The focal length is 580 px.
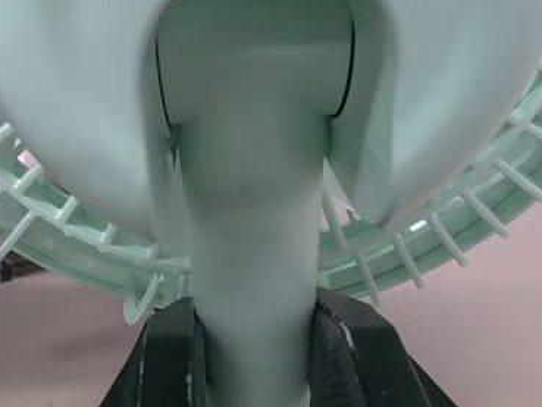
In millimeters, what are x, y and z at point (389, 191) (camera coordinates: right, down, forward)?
(12, -1, 63)

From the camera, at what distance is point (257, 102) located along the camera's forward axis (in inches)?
2.60

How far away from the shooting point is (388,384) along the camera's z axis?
66 millimetres

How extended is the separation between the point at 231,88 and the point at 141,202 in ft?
0.053

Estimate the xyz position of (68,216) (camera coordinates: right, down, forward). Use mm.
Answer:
(-36, 2, 98)

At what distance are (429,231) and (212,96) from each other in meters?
0.059

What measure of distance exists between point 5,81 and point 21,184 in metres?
0.042

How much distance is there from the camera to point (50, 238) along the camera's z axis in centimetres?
10.1

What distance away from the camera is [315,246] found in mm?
79

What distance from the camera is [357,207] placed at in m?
0.067

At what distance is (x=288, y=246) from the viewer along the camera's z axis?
7.5 centimetres

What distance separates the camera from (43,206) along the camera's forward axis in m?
0.096

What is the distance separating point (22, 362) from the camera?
0.237 meters

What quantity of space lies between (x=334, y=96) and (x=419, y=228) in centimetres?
5.0

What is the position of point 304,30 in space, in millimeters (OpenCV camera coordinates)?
(3, -18, 63)

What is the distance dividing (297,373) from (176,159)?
0.038 m

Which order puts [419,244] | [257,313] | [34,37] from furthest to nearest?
[419,244], [257,313], [34,37]

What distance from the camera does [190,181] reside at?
72mm

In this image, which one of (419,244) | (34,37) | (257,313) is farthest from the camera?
(419,244)

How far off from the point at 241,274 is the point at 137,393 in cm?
2.1

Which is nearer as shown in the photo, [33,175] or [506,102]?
[506,102]

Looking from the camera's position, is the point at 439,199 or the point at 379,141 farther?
the point at 439,199
